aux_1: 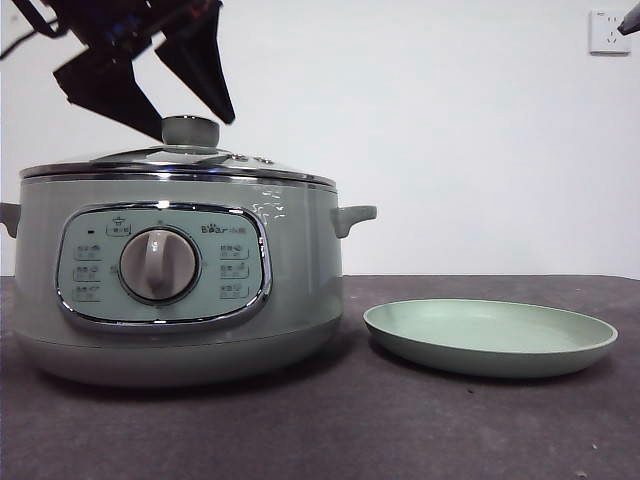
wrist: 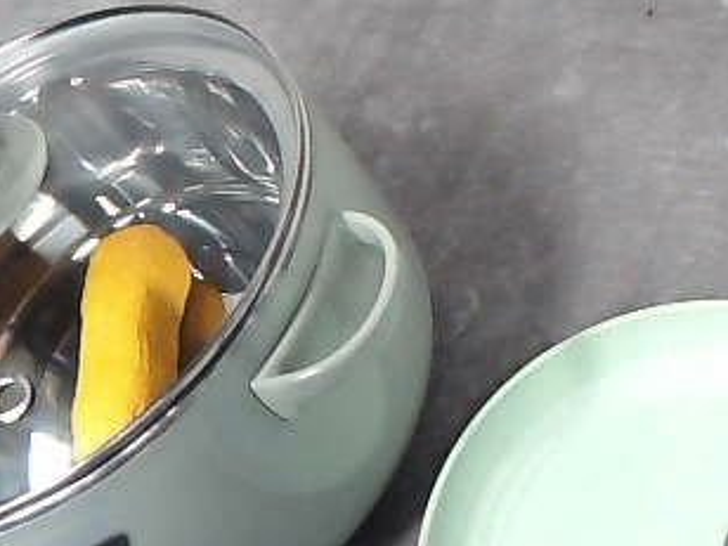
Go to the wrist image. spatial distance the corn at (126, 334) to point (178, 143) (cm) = 10.3
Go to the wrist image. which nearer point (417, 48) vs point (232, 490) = point (232, 490)
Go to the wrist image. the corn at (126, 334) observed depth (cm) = 43.6
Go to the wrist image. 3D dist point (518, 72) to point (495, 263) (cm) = 12.0
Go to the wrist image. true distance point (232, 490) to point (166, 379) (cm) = 8.7
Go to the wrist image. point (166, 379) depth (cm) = 43.3
